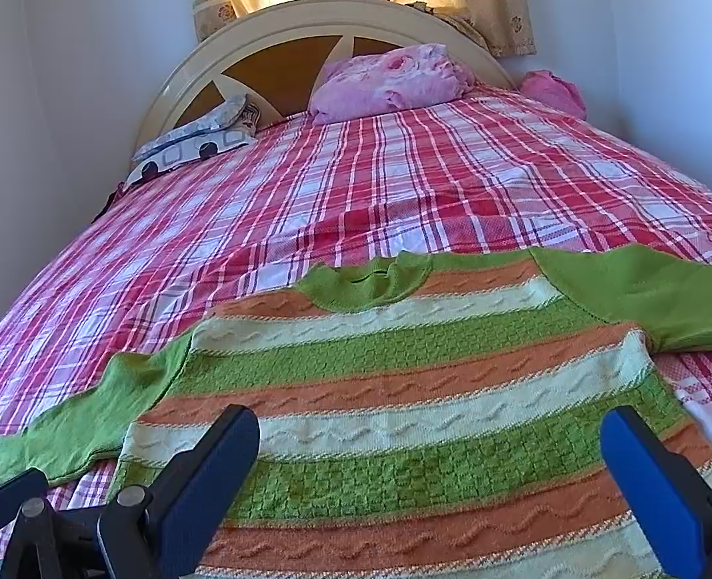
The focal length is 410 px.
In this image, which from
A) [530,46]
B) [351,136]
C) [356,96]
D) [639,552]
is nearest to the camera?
[639,552]

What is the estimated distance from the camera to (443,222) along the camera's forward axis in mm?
492

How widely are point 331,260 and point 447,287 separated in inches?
6.54

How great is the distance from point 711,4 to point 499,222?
59.52 inches

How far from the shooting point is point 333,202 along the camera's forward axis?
654mm

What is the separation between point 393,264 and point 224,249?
12.42 inches

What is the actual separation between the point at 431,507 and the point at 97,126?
7.660ft

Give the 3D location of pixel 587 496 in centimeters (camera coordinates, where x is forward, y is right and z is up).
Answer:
(17.6, 12.0, -11.5)

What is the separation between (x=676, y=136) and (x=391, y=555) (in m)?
1.990

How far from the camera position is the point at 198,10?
1.474 metres

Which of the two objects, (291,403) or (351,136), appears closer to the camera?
(291,403)

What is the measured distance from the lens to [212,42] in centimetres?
154.4

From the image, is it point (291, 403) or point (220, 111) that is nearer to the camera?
point (291, 403)

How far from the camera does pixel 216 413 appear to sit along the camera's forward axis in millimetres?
301

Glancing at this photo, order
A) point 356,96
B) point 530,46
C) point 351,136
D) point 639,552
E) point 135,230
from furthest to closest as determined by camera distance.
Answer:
point 530,46 > point 356,96 > point 351,136 > point 135,230 > point 639,552

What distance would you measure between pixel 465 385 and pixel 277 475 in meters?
0.142

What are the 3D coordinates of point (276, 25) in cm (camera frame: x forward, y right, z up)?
(150.9, -40.0, 114.1)

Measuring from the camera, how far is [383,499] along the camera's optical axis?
21.8 centimetres

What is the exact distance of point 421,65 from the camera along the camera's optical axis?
127.6 cm

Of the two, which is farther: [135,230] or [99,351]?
[135,230]

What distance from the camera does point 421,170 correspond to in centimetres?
68.1

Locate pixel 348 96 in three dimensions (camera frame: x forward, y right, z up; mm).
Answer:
(1327, -47, 671)

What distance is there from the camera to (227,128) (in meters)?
1.490
